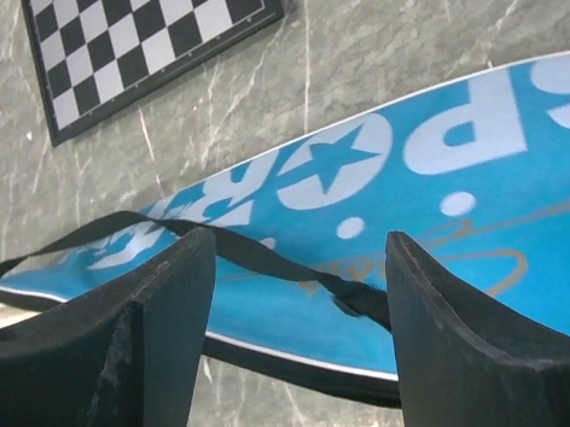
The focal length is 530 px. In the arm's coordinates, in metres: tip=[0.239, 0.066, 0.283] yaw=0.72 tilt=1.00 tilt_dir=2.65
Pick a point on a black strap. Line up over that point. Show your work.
Black strap: pixel (271, 264)
Going straight down, the gripper lands at: (476, 212)
Error right in the image ≈ -0.155 m
Error up in the image ≈ -0.043 m
Image right, in the arm's axes = (cos(yaw), sin(yaw)) = (cos(0.72), sin(0.72)) = (0.752, 0.659)
Image up, in the arm's axes = (-sin(yaw), cos(yaw)) = (-0.659, 0.752)
Move = error right × image right + error up × image up = -0.155 × (0.752, 0.659) + (-0.043) × (-0.659, 0.752) = (-0.088, -0.134) m
New position = tip + move = (0.239, 0.066) + (-0.088, -0.134) = (0.151, -0.068) m
Length of the move = √((-0.088)² + (-0.134)²) = 0.160 m
Lined up already (within 0.02 m)? 0.160 ≥ 0.02, so no
